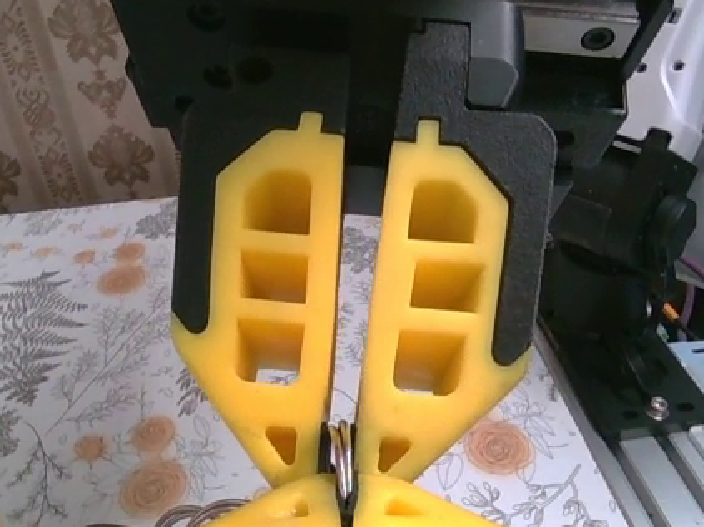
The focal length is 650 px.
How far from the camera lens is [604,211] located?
14.38 inches

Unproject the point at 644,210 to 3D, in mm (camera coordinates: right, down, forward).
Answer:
(158, -29, 352)

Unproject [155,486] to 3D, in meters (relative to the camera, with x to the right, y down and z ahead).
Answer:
(-0.114, 0.130, 0.371)

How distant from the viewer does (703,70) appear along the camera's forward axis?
13.77 inches

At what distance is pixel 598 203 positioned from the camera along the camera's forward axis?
14.51 inches

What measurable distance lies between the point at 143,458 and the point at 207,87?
1.040ft

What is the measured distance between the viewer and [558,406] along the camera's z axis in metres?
0.408

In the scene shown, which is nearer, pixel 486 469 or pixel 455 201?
pixel 455 201

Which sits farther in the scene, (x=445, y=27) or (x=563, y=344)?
(x=563, y=344)

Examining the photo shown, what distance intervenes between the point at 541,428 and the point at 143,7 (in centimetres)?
35.3

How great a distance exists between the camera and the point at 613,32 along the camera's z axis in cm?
11.9

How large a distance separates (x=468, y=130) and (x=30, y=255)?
0.558m

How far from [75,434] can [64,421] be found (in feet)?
0.053

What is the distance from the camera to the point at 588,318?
1.381 ft

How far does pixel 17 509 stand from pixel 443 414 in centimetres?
35.1

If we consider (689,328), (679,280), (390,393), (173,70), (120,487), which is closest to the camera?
(390,393)

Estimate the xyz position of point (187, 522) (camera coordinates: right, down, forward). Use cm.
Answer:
(-9.1, 14.3, 35.1)

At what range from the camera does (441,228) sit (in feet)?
0.369

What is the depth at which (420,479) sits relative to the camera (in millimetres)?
368

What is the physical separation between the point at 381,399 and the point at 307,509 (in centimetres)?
2.4

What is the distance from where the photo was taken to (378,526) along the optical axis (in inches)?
2.92

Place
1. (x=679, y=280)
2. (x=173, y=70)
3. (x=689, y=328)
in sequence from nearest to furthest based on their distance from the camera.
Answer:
1. (x=173, y=70)
2. (x=689, y=328)
3. (x=679, y=280)

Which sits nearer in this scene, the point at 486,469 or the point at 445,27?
the point at 445,27
